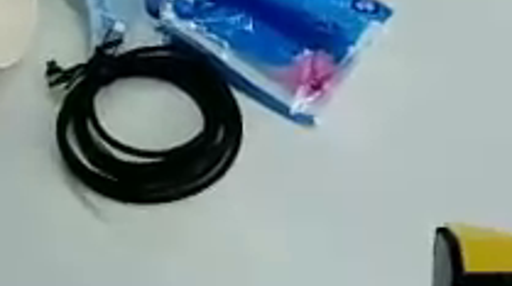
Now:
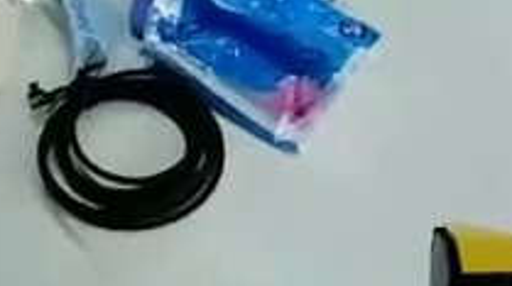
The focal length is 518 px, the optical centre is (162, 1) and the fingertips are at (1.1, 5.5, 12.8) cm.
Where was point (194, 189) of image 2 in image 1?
[214, 162]
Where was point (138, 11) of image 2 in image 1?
out of view
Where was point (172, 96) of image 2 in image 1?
[190, 72]
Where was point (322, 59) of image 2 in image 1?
[337, 33]
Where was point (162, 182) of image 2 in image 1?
[182, 154]
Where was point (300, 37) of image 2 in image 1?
[314, 12]
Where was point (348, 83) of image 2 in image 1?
[362, 57]
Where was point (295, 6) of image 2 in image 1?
out of view
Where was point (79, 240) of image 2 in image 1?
[98, 213]
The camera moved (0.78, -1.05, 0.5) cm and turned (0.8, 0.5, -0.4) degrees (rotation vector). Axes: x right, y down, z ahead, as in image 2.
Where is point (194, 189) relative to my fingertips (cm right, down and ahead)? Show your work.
Match in image 1: (214, 162)
Lens distortion: too large to triangulate
Depth by eye ≈ 27.0 cm
Right of the camera ≈ 1.7 cm
Down from the camera ≈ 10.3 cm
From the fingertips = (right, down, depth) − fingertips = (1.7, 10.3, 27.0) − (1.1, 5.5, 12.8) = (0.6, 4.8, 14.2) cm
Between the fingers? no
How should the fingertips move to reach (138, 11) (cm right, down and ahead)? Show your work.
Match in image 1: out of view, so can't triangulate
Depth by eye ≈ 37.9 cm
Right of the camera = (x − centre x) × depth ÷ focal length = (138 − 162) × 37.9 ÷ 518 = -1.8 cm
Down from the camera = (y − centre y) × depth ÷ focal length = (11 − 1) × 37.9 ÷ 518 = 0.7 cm
From the fingertips = (right, down, depth) − fingertips = (-1.8, 0.7, 37.9) − (1.1, 5.5, 12.8) = (-2.9, -4.8, 25.1) cm
Between the fingers? no
